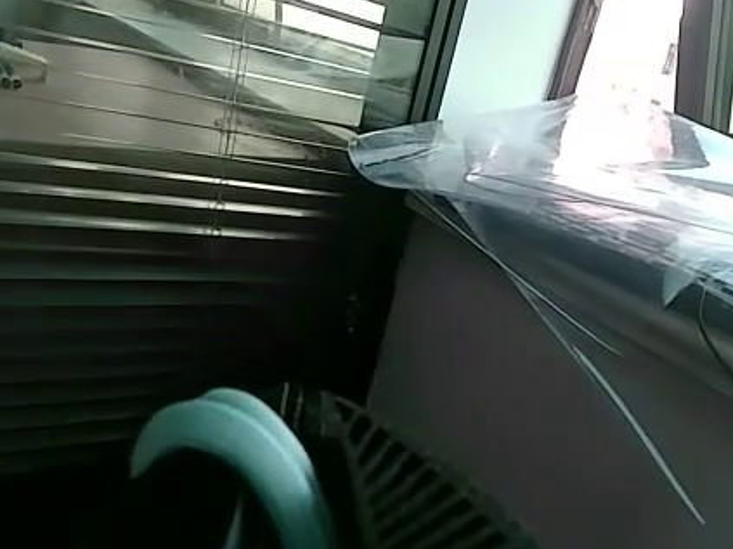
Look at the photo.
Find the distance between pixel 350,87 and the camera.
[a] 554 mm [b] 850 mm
a
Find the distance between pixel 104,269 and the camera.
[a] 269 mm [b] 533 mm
b
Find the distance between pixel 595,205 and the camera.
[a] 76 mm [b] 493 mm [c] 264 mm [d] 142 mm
b
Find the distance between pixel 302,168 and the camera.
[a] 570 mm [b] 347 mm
a
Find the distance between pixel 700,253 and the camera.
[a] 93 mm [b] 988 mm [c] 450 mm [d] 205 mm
c
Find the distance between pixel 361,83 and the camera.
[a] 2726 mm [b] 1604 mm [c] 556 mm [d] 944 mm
c
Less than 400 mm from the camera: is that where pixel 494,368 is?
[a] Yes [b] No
b
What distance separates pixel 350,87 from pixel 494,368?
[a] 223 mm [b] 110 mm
a
